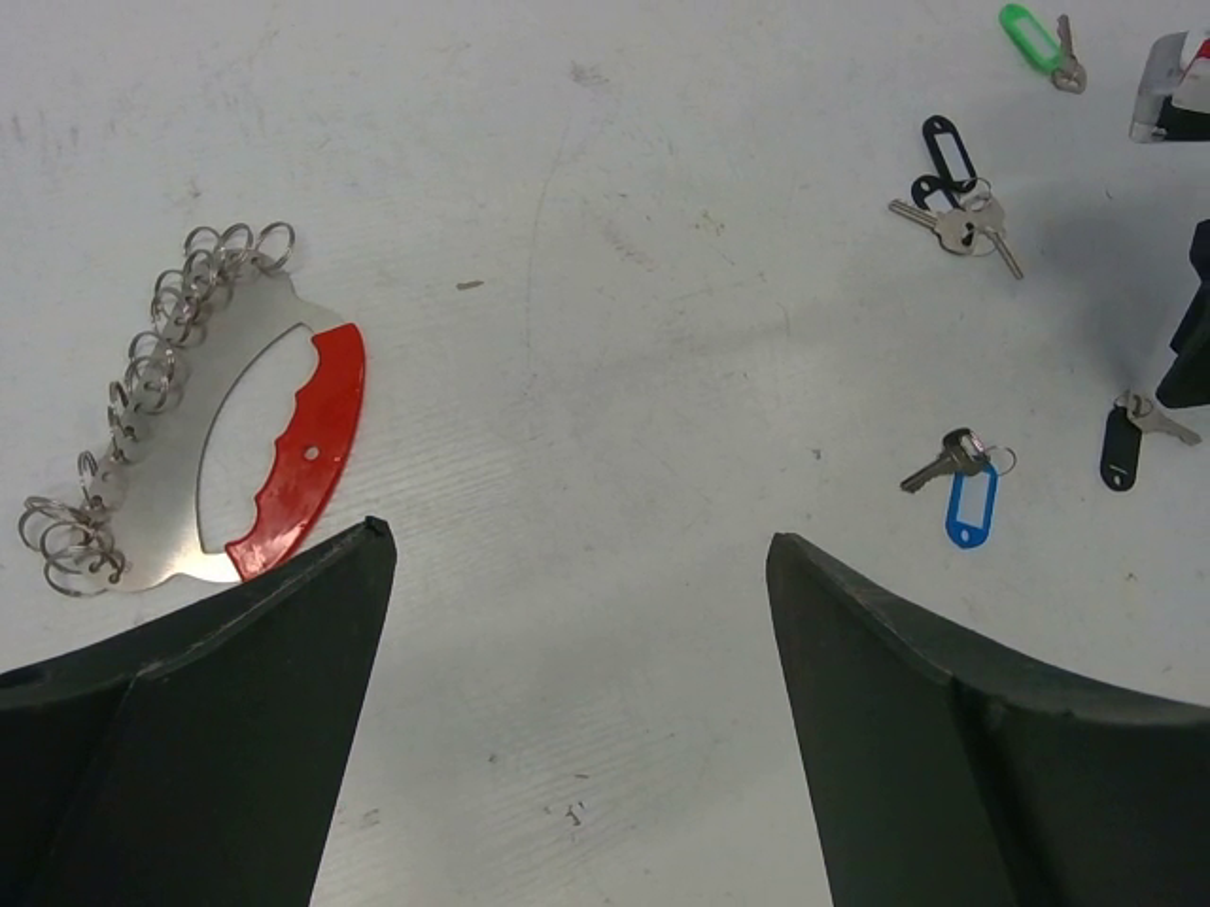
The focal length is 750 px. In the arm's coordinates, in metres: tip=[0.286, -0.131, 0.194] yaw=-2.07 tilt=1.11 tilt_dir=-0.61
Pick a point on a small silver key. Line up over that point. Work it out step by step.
Small silver key: at (1144, 414)
Going straight down, the gripper lands at: (500, 587)
Offset right in the picture ≈ 0.352 m
Offset up in the picture ≈ 0.101 m
Picture right, in the arm's axes = (cos(yaw), sin(yaw)) = (cos(-2.07), sin(-2.07)) = (-0.479, -0.878)
Picture up, in the arm's axes = (-sin(yaw), cos(yaw)) = (0.878, -0.479)
Move = offset right * picture right + offset up * picture up = 0.352 * (-0.479, -0.878) + 0.101 * (0.878, -0.479) = (-0.080, -0.357) m
Target = tip + move = (0.286, -0.131) + (-0.080, -0.357) = (0.206, -0.488) m
Length of the move = sqrt((-0.080)^2 + (-0.357)^2) = 0.366 m
Lined up before moving (within 0.02 m)? 0.366 >= 0.02, so no
